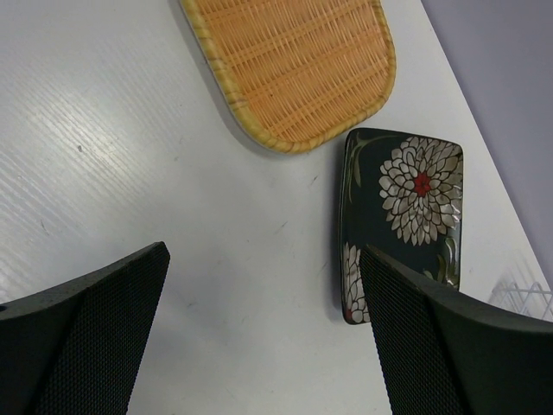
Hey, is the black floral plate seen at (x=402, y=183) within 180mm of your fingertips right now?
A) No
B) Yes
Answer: A)
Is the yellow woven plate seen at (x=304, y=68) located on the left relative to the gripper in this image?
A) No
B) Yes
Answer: A)
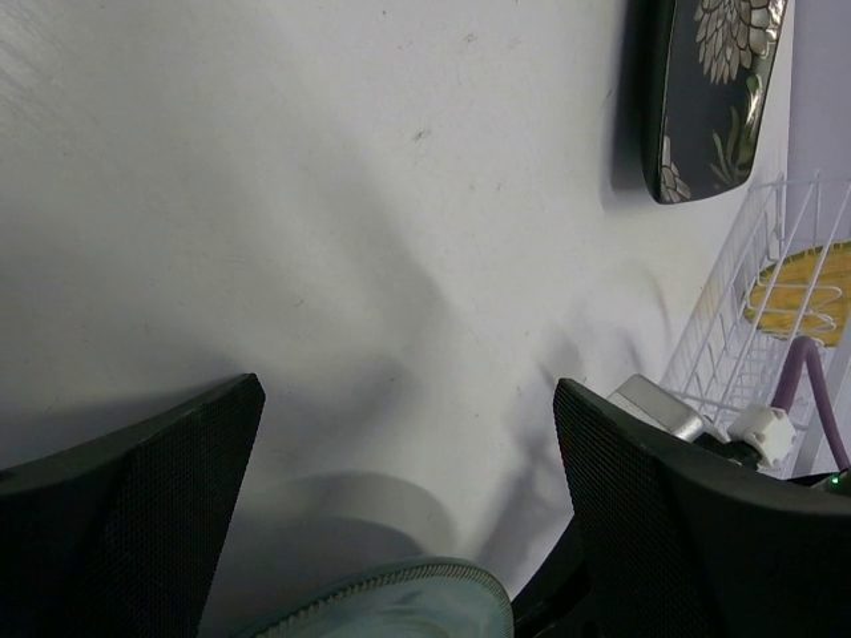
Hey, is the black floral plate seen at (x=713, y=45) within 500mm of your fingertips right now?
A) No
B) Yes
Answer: B)
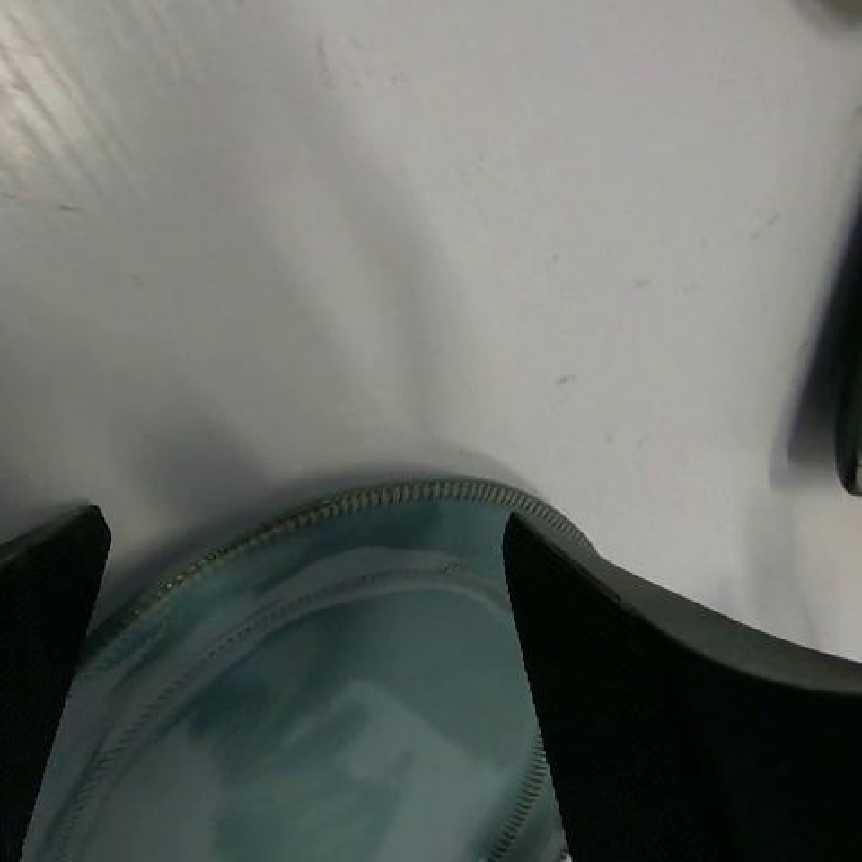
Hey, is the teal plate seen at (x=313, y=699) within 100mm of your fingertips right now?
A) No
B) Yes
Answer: B)
